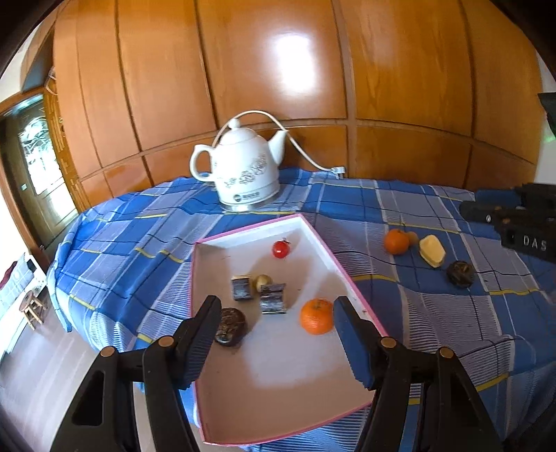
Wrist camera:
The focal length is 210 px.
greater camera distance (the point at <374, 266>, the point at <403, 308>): point at <374, 266>
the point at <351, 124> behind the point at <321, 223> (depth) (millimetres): 104
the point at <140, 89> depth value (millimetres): 498
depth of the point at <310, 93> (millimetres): 445
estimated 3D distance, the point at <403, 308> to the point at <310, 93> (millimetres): 518
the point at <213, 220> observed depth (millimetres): 446
